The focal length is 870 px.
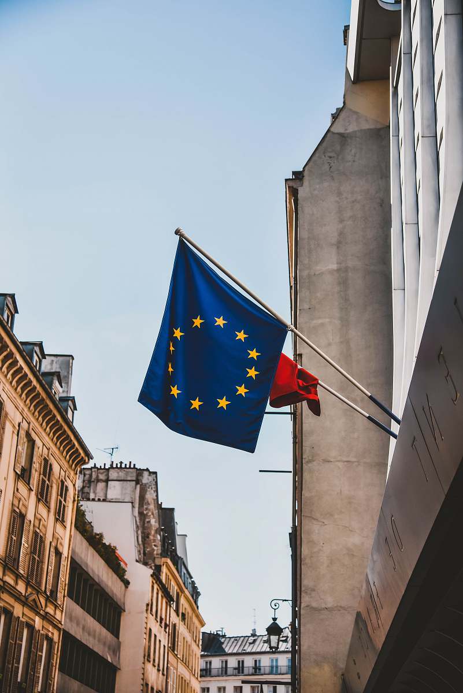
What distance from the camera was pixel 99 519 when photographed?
198ft

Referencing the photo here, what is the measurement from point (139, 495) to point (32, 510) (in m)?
29.6

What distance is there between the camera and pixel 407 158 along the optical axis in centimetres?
1340

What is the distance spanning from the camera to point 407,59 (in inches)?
540

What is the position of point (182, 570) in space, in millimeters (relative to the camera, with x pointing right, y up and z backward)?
(-4377, -19953, -77312)

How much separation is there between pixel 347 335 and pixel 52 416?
66.8ft

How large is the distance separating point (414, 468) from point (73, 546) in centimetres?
3655

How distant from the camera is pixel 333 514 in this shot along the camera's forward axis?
18391mm

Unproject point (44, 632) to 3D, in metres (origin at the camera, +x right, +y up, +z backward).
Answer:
(-7.75, -11.83, -35.91)

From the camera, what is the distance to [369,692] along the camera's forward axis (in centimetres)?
1309

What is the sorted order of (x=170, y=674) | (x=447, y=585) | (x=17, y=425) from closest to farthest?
(x=447, y=585) → (x=17, y=425) → (x=170, y=674)

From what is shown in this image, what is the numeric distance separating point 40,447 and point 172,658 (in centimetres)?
3887

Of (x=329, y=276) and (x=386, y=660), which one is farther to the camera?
(x=329, y=276)

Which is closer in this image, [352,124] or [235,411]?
[235,411]

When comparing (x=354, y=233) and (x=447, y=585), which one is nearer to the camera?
(x=447, y=585)

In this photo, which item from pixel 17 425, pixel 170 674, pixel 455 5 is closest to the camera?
pixel 455 5

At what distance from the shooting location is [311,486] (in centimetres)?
1869

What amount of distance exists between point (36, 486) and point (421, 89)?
91.1ft

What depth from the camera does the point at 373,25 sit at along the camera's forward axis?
18375 millimetres

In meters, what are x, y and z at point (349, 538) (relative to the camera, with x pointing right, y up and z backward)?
(2.46, -4.01, -18.12)

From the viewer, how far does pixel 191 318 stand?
10727 mm

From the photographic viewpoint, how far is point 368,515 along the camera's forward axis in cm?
1827

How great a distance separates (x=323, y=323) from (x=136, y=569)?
40.2m
